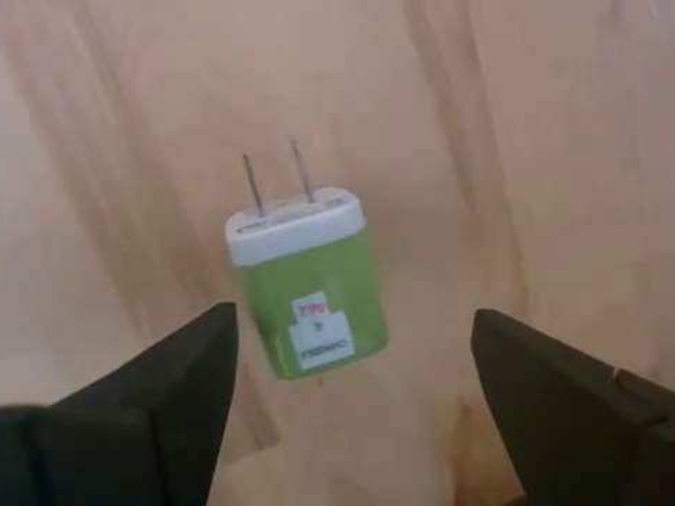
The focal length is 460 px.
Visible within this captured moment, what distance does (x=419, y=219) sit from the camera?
137mm

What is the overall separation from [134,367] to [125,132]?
0.071 m

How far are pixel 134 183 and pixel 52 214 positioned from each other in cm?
2.2

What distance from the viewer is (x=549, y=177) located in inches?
5.61

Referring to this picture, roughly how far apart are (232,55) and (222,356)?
0.077m

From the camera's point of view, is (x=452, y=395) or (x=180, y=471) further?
(x=452, y=395)

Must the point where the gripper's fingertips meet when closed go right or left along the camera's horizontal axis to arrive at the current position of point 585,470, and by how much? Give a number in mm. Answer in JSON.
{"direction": "right", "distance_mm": 30}

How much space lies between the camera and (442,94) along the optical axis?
0.424ft

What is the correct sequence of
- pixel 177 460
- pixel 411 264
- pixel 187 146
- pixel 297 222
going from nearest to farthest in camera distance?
pixel 177 460, pixel 297 222, pixel 187 146, pixel 411 264

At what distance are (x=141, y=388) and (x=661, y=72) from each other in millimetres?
167

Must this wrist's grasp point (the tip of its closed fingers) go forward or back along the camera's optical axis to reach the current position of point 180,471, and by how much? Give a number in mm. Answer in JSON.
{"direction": "back", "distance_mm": 42}

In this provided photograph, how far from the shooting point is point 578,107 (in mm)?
139

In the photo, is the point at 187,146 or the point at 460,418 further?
the point at 460,418

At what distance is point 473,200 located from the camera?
0.139 metres

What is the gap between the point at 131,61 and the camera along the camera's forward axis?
4.36 inches

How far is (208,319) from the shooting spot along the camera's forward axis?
8.8 cm

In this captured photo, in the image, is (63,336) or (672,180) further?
(672,180)

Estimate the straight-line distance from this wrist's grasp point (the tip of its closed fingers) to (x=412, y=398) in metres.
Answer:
0.054

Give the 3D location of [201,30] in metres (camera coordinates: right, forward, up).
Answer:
(-0.034, 0.112, 0.056)

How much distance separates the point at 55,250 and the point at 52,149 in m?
0.026

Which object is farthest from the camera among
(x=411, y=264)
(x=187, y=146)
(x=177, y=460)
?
(x=411, y=264)

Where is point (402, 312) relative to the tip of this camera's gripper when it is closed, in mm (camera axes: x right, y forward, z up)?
(14, 34, 0)

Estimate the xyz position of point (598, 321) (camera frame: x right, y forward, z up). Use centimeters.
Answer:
(9.0, 16.0, -2.4)

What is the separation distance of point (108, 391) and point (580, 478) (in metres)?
0.069

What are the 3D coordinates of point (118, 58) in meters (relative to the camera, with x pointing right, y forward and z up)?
(-0.054, 0.110, 0.048)

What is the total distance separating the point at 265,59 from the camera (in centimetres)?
11.7

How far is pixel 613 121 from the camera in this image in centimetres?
14.3
